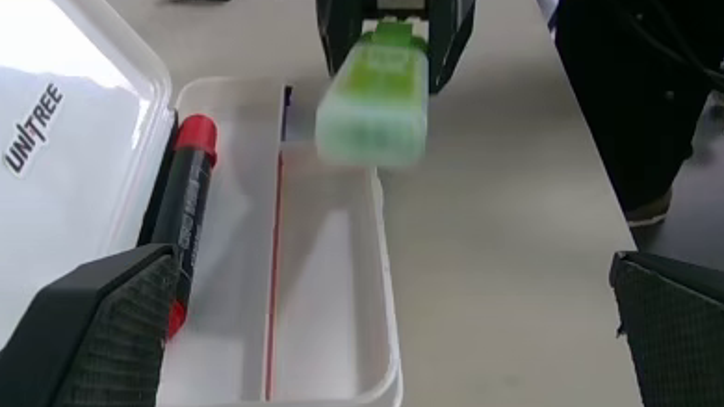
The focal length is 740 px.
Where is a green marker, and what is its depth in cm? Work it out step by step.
Position in the image: (370, 123)
Edges: (327, 90), (427, 95)
Size in pixels = sqrt((427 - 327)^2 + (95 - 90)^2) = 100 px
Physical size: about 3.0 cm
Depth = focal length * physical size / size in pixels = 740 * 3.0 / 100 = 22.2 cm
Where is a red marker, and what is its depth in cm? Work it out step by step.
Position in the image: (184, 197)
Edges: (156, 220), (200, 229)
Size in pixels = sqrt((200 - 156)^2 + (229 - 220)^2) = 45 px
Physical size: about 1.5 cm
Depth = focal length * physical size / size in pixels = 740 * 1.5 / 45 = 24.7 cm
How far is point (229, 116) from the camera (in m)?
0.336
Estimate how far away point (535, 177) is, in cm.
30.9
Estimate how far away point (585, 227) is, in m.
0.283
